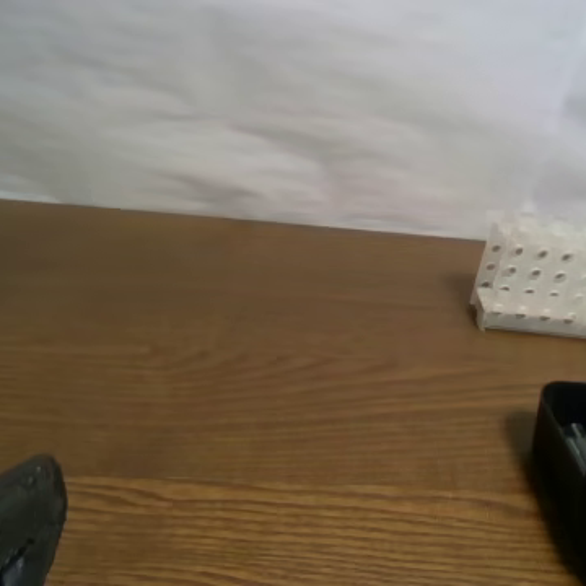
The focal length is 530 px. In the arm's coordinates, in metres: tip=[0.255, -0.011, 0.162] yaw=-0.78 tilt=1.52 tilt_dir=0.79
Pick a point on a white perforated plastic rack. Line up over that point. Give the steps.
White perforated plastic rack: at (583, 282)
Spot straight below the gripper: below the picture
Error right in the picture ≈ 0.240 m
Error up in the picture ≈ 0.358 m
Picture right, in the arm's axes = (cos(yaw), sin(yaw)) = (cos(-0.78), sin(-0.78)) = (0.711, -0.703)
Picture up, in the arm's axes = (-sin(yaw), cos(yaw)) = (0.703, 0.711)
Move = error right * picture right + error up * picture up = 0.240 * (0.711, -0.703) + 0.358 * (0.703, 0.711) = (0.422, 0.086) m
Goal = tip + move = (0.255, -0.011) + (0.422, 0.086) = (0.677, 0.075) m
Distance to move = sqrt(0.422^2 + 0.086^2) = 0.431 m
Already lined up (within 0.02 m)? 0.431 >= 0.02, so no
